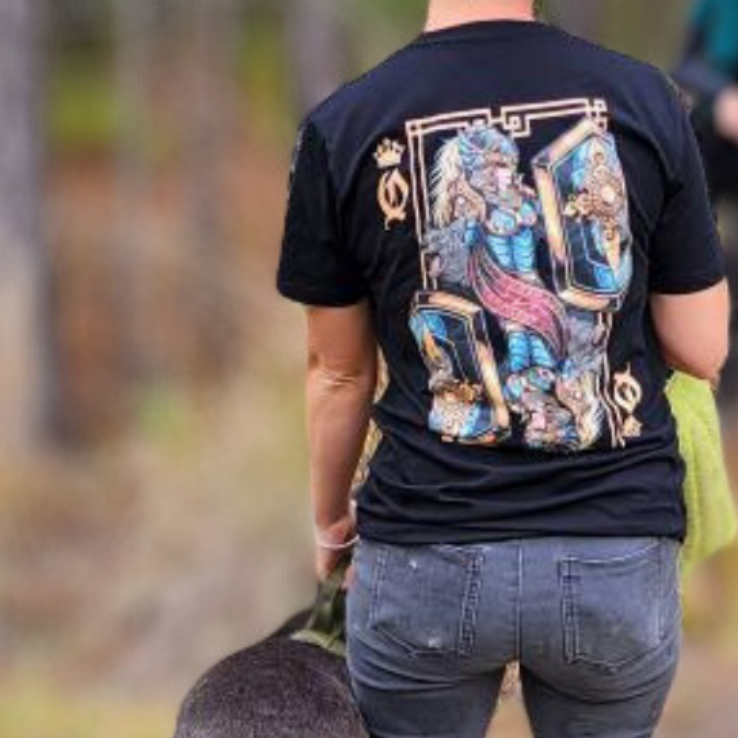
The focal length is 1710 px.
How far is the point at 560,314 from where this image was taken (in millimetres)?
2221

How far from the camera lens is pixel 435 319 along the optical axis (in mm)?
2237

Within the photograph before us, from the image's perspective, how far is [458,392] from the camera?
2242mm

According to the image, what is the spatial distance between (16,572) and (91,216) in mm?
6108

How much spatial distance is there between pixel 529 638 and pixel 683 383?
466mm

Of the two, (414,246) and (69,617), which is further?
(69,617)

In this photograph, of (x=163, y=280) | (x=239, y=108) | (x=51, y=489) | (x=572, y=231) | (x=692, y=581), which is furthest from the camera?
(x=239, y=108)

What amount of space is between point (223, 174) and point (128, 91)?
2.98 m

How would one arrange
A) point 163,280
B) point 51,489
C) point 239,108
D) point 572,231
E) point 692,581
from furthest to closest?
point 239,108 → point 163,280 → point 51,489 → point 692,581 → point 572,231

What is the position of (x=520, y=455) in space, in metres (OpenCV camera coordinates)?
(0.20, 0.11, 2.24)

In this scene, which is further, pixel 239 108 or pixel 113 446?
pixel 239 108

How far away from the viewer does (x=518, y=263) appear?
221 centimetres

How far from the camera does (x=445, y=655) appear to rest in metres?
2.27

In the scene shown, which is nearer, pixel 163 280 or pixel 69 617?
pixel 69 617

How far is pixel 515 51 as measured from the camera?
2.22 meters

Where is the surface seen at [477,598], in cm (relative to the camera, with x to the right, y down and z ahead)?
(14, 30, 223)

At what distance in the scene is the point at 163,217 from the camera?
15.3m

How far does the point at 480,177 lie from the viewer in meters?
2.19

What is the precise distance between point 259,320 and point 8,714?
7.91 ft

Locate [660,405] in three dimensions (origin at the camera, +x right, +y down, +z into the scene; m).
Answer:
(0.40, 0.05, 2.36)

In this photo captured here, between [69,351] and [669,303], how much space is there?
975cm

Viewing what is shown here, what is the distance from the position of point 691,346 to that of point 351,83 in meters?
0.58

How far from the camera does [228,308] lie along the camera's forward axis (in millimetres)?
9290
